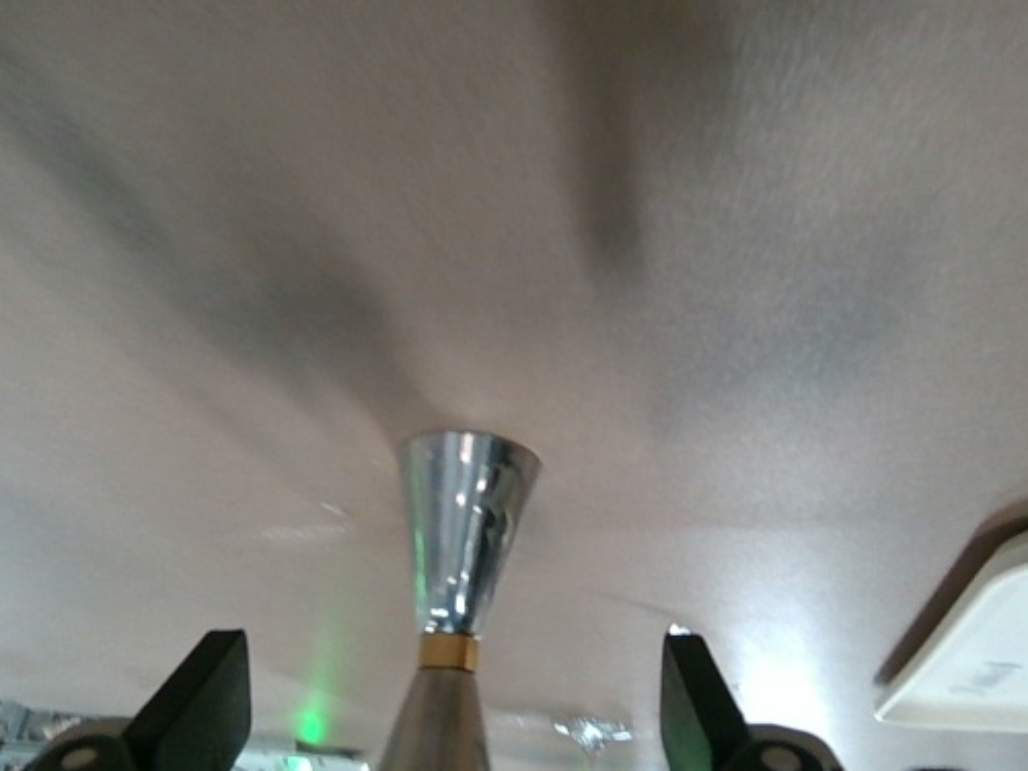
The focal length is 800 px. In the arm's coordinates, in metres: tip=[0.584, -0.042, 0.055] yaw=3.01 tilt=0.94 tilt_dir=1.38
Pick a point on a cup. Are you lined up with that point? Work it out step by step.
Cup: pixel (459, 566)
Going straight down, the gripper lands at: (479, 420)
Error right in the image ≈ -0.004 m
Error up in the image ≈ -0.025 m
Image right, in the arm's axes = (cos(yaw), sin(yaw)) = (cos(3.01), sin(3.01)) = (-0.991, 0.131)
Image up, in the arm's axes = (-sin(yaw), cos(yaw)) = (-0.131, -0.991)
Move = error right * image right + error up * image up = -0.004 * (-0.991, 0.131) + (-0.025) * (-0.131, -0.991) = (0.007, 0.024) m
Goal = tip + move = (0.584, -0.042) + (0.007, 0.024) = (0.591, -0.018) m
Distance to move = sqrt(0.007^2 + 0.024^2) = 0.025 m
Lined up (within 0.02 m)? 0.025 >= 0.02, so no
